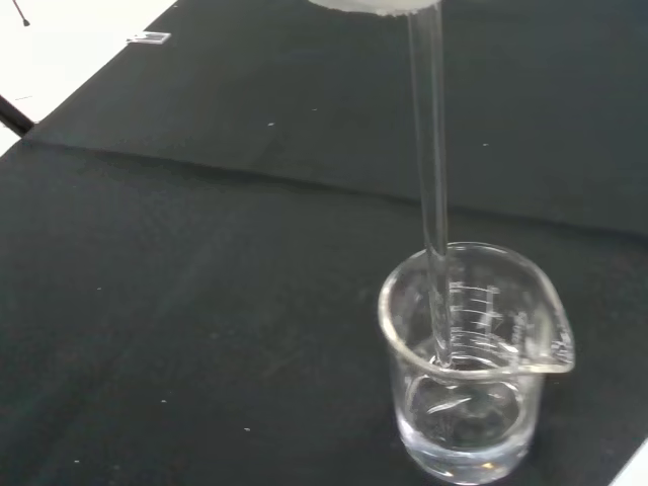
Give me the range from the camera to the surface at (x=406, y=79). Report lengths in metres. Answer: 0.539 meters
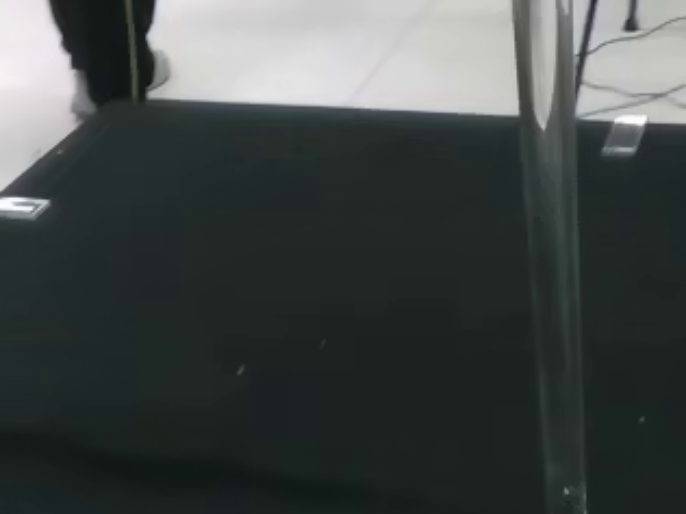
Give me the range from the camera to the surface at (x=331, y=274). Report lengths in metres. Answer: 0.656 meters
